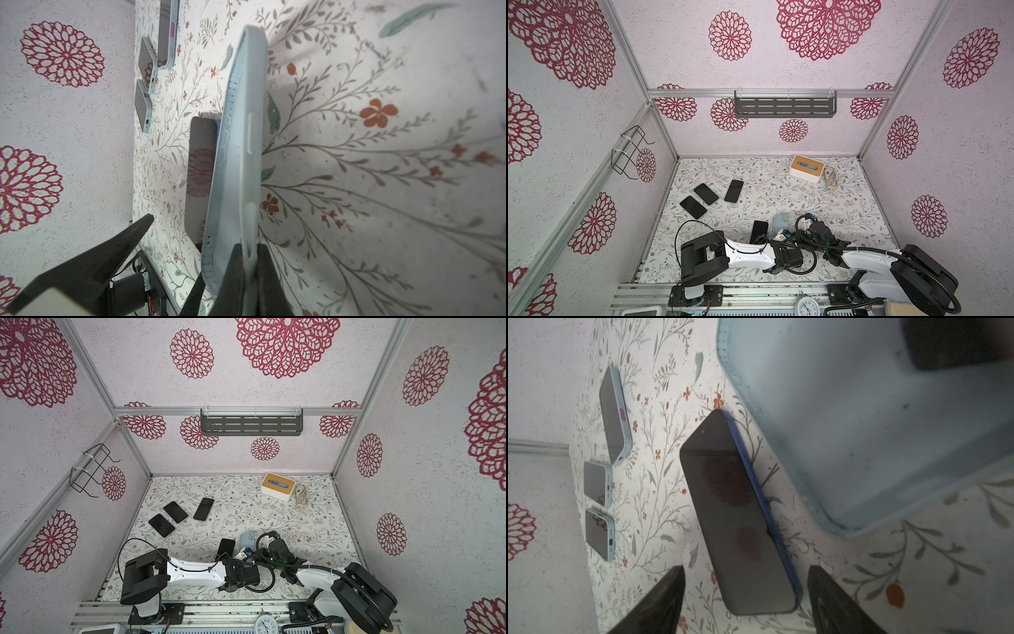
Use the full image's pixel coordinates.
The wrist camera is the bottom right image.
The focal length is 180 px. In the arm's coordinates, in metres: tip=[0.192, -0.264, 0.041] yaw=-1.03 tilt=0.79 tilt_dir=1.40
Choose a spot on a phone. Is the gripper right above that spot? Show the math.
Phone: pixel (738, 515)
Where the gripper would land: (775, 553)
Gap right in the image ≈ -0.032 m
Gap up in the image ≈ 0.021 m
Image right, in the arm's axes = (cos(yaw), sin(yaw)) = (cos(-1.03), sin(-1.03)) = (0.515, -0.857)
Image up, in the arm's axes = (-sin(yaw), cos(yaw)) = (0.857, 0.515)
Move = gap right × image right + gap up × image up = -0.032 × (0.515, -0.857) + 0.021 × (0.857, 0.515) = (0.002, 0.038) m
New position = tip + move = (0.192, -0.264) + (0.002, 0.038) = (0.194, -0.226) m
Length of the move = √(0.002² + 0.038²) = 0.038 m
Lined up (within 0.02 m)? 0.038 ≥ 0.02, so no
